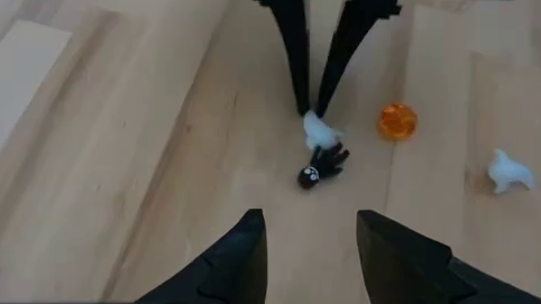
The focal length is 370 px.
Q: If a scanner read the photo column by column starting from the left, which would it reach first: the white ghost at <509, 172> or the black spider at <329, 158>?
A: the black spider
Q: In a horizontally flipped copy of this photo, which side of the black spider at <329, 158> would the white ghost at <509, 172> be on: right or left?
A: left
